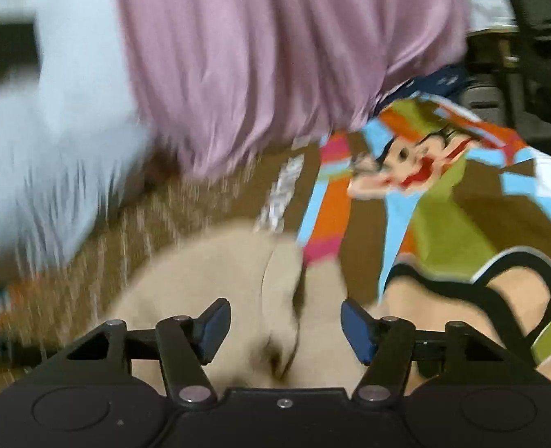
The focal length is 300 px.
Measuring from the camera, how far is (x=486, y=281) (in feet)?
0.728

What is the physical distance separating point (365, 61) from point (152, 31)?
0.960 metres

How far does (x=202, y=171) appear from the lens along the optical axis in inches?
41.97

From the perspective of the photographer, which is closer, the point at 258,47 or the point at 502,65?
the point at 502,65

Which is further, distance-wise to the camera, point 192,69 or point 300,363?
point 192,69

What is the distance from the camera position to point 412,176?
54.3cm

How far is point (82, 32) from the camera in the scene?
49.30 inches

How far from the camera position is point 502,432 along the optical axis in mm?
34

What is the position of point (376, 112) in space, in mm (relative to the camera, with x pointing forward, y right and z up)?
(1092, 389, 437)

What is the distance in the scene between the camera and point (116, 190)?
0.950m

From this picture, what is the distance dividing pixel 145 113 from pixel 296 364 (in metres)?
1.463

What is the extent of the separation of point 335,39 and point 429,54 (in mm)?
421

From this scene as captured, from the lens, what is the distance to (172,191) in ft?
3.359

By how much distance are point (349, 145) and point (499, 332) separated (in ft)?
2.535

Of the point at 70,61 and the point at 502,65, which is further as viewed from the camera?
the point at 70,61

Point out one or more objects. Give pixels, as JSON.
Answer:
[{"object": "beige garment", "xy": [241, 290]}, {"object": "pale pillow", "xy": [16, 179]}]

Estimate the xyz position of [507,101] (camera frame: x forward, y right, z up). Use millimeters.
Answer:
(771, 799, 434)

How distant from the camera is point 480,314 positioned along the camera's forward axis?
0.651ft
